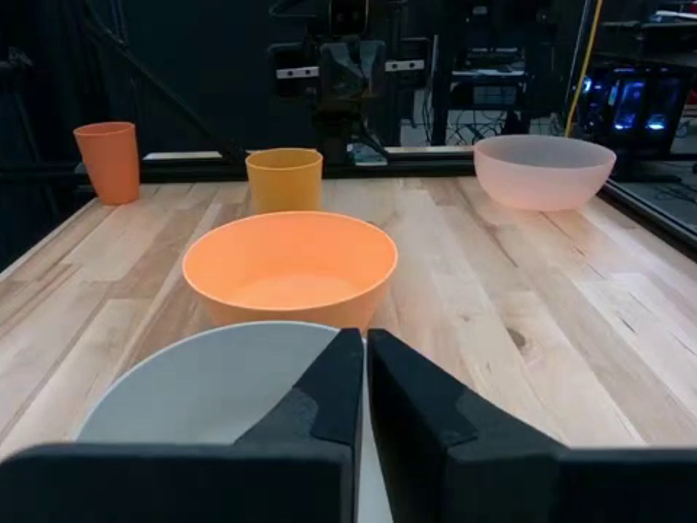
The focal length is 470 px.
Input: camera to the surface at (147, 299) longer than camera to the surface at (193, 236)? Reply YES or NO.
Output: NO
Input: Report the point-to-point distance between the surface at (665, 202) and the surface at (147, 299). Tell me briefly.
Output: The distance is about 352 centimeters.
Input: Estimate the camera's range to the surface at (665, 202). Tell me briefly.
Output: Roughly 313 centimeters from the viewpoint.
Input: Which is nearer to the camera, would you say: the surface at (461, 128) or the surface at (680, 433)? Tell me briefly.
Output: Pretty sure it's the surface at (680, 433).
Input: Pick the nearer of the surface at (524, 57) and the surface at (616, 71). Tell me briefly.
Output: The surface at (524, 57), I think.
